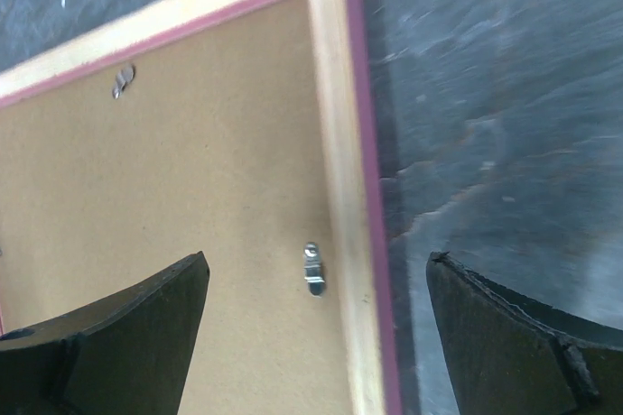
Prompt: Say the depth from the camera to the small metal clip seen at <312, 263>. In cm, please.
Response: About 18.6 centimetres.

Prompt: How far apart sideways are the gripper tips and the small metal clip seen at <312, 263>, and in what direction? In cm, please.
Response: Left by 0.2 centimetres.

